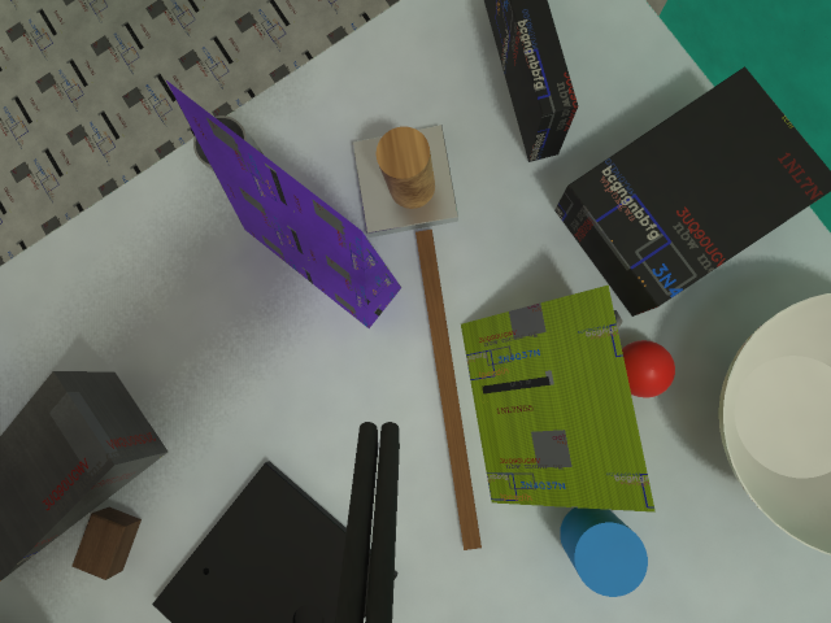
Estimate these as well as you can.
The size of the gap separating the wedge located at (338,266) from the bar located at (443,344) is 1.7 centimeters.
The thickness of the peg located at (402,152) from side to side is 3.5 centimeters.
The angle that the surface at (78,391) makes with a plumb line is 0 degrees.
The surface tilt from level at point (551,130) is 90 degrees.
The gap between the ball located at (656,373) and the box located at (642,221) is 1.9 centimeters.
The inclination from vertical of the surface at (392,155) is 90 degrees.
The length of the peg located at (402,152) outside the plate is 6.8 centimeters.
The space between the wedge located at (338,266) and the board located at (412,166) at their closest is 1.5 centimeters.
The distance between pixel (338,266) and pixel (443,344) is 11.5 centimeters.
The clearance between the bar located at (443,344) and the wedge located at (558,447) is 1.0 centimeters.
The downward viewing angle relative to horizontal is 82 degrees.
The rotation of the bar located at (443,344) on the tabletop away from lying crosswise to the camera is 82 degrees.
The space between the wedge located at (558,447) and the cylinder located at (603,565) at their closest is 1.0 centimeters.
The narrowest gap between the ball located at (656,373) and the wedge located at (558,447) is 1.1 centimeters.
